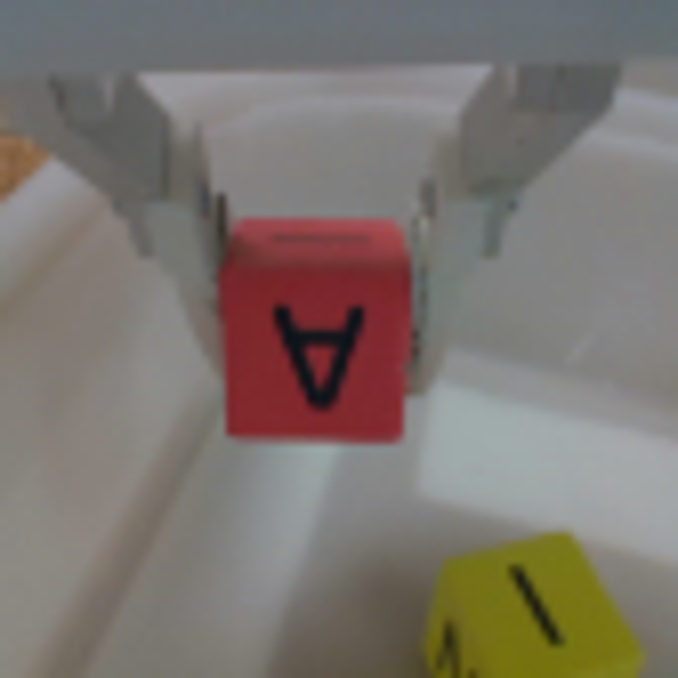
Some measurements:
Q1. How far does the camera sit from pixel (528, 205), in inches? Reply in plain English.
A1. The depth of pixel (528, 205) is 10.8 in.

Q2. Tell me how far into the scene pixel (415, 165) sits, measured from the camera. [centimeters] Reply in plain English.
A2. From where the picture was taken, pixel (415, 165) is about 27.2 cm away.

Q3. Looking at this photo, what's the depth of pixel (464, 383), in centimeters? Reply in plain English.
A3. In camera coordinates, pixel (464, 383) has a depth of 29.7 cm.

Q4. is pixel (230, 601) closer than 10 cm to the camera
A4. No.

